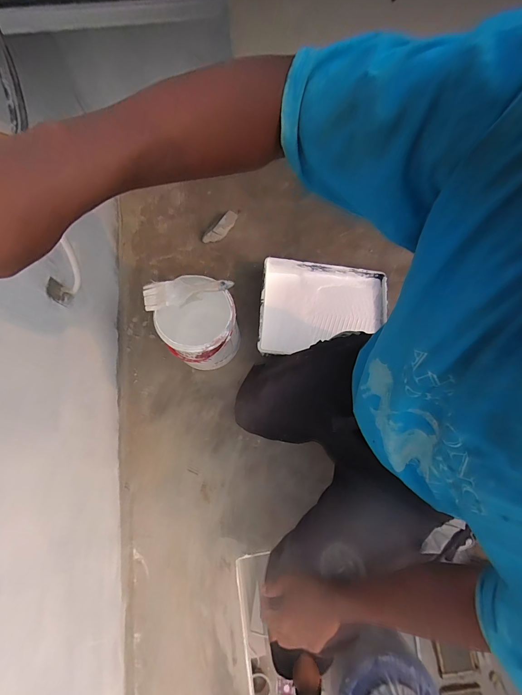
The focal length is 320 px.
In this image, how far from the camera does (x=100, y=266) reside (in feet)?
2.871

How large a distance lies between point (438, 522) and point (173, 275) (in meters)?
0.871

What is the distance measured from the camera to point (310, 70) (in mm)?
254

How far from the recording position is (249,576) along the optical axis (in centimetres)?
70.0

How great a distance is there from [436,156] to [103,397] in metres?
0.775

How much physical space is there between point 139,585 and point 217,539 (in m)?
0.183

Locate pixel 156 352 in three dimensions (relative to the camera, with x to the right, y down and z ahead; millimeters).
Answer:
(-279, 16, 885)

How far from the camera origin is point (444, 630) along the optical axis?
36.5cm

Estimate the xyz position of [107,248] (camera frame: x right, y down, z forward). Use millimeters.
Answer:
(-411, -266, 904)

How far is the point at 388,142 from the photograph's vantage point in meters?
0.244

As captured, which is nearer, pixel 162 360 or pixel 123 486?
pixel 123 486

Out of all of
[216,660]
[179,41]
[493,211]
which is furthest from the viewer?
[216,660]

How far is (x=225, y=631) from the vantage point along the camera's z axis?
679 millimetres

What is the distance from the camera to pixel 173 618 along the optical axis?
0.677 m

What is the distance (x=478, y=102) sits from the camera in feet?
0.593

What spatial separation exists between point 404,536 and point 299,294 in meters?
0.626

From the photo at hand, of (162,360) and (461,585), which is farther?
(162,360)

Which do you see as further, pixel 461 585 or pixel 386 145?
pixel 461 585

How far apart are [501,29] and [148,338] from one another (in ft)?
2.807

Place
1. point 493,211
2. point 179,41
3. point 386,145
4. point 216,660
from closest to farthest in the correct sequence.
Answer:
point 493,211, point 386,145, point 179,41, point 216,660

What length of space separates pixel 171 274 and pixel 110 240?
17.8 centimetres

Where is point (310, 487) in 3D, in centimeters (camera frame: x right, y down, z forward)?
(12.3, 34.7, 77.8)

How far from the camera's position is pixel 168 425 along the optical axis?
81.6 cm
